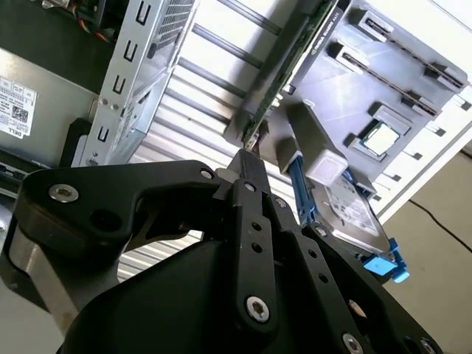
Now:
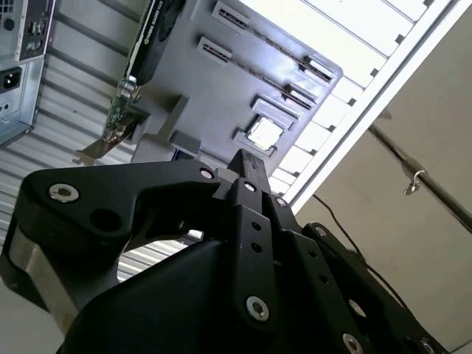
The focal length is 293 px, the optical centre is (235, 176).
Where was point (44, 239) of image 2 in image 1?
on the gripper
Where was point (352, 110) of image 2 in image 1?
[466, 115]
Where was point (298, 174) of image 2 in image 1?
[399, 178]
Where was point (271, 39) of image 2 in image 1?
[407, 46]
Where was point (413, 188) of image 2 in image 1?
out of view
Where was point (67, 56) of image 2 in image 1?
[194, 65]
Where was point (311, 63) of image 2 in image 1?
[444, 69]
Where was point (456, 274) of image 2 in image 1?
out of view
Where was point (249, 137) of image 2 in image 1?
[365, 143]
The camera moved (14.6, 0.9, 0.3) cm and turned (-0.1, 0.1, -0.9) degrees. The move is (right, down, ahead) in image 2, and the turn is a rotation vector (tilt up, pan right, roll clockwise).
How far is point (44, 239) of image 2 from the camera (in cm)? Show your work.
Match in image 1: it moves with the camera, so can't triangulate
Depth by eye ≈ 6.5 cm
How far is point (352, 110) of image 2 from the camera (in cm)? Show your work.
Match in image 1: (466, 115)
Lens distortion: small
Without the rotation = (466, 115) rotated by (0.1, -0.1, 0.9) degrees = (466, 118)
Shift in x = 466 - 352 = 114 px
Pixels from centre = 466 - 235 = 231 px
Depth = (focal length · move right - pixels from centre · move ahead) / shift = (293 · 14.6 - 231 · 0.3) / 114 = (4277.8 - 69.3) / 114 = 4208.5 / 114 = 36.9 cm
